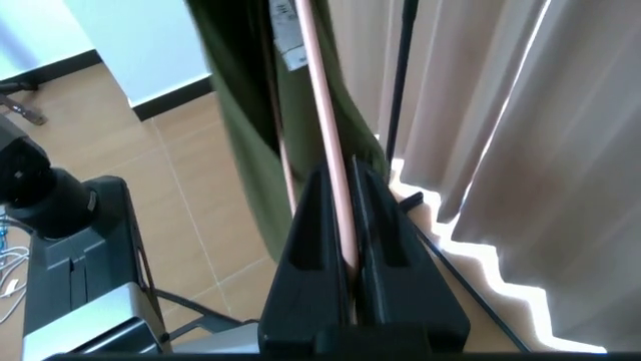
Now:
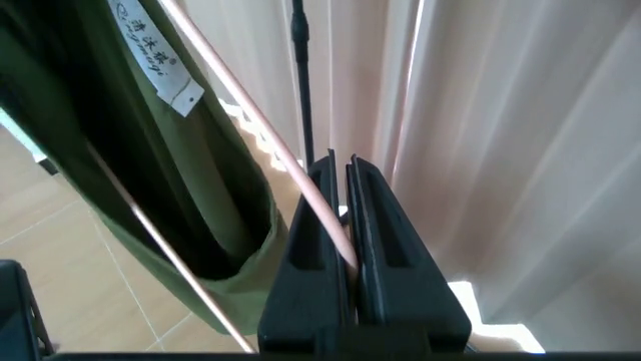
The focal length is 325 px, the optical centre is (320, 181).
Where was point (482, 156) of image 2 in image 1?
[600, 147]
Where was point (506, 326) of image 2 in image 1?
[582, 343]
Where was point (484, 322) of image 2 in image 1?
[555, 335]
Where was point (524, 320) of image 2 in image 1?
[608, 340]
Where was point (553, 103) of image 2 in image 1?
out of view
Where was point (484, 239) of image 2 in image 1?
[576, 243]
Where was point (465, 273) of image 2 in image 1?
[540, 280]
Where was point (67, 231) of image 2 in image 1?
[150, 172]
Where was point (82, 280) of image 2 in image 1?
[158, 217]
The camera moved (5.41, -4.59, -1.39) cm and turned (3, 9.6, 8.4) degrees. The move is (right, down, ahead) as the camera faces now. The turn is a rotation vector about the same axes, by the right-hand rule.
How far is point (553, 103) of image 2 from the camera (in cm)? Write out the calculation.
In image 1: out of view, so can't triangulate
Depth by eye ~ 51.5 cm
